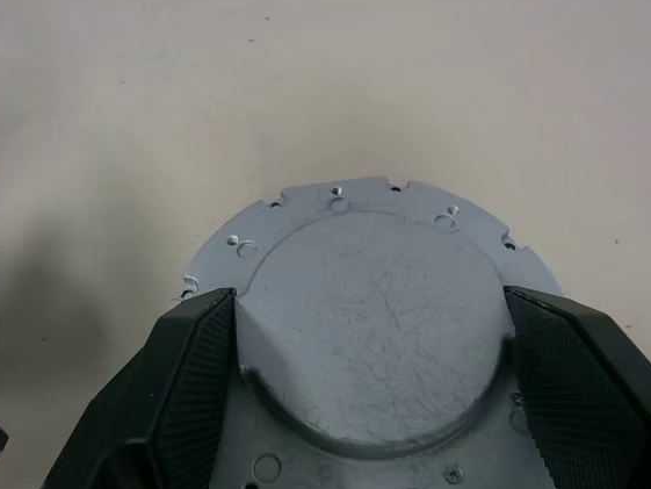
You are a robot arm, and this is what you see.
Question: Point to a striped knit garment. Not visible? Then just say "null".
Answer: null

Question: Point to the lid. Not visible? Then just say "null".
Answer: (374,333)

